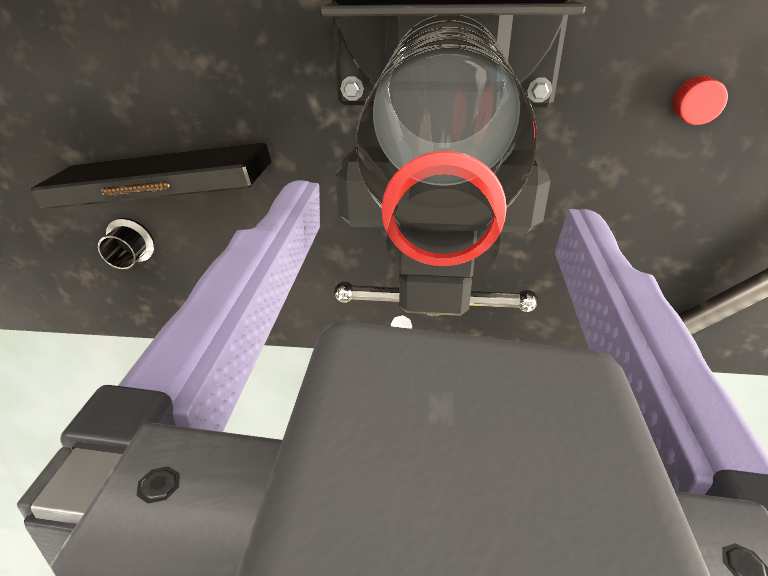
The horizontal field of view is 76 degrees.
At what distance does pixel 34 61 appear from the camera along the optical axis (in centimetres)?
42.6

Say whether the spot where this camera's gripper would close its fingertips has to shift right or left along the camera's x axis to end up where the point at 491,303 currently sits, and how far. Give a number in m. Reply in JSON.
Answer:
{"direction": "right", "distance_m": 0.069}

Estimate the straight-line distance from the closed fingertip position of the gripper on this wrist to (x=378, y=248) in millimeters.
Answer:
327

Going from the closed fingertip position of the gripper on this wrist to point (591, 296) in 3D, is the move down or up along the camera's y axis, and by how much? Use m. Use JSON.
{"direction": "down", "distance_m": 0.026}

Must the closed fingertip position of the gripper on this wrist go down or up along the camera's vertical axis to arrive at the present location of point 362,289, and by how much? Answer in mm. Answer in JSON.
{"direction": "down", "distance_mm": 25}

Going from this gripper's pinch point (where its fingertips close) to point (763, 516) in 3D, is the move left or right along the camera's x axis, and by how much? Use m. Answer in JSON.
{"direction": "right", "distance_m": 0.028}

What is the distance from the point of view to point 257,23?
391 mm

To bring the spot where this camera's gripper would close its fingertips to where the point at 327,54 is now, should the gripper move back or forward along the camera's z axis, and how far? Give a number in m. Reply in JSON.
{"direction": "forward", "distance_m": 0.232}

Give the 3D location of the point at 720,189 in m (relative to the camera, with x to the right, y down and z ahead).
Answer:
(0.288, -0.084, 0.423)

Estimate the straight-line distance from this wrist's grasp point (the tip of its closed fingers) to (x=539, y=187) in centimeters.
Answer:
12.4

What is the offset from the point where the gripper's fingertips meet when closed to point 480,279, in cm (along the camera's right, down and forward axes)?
(7.9, 1.5, 33.3)

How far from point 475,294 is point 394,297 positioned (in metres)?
0.066

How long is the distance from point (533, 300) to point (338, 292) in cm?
15.7

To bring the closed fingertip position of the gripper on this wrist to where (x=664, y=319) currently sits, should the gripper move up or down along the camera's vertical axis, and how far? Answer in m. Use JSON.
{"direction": "down", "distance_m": 0.030}

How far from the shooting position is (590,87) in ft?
1.280

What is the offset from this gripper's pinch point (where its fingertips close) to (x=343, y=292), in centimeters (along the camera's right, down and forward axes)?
(-5.2, 2.7, 24.1)

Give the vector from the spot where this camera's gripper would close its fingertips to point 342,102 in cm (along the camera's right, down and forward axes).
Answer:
(-5.0, -11.8, 21.0)

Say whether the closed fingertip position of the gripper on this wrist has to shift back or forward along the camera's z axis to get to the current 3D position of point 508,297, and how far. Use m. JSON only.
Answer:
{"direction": "forward", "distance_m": 0.232}

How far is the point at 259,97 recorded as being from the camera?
0.422 m
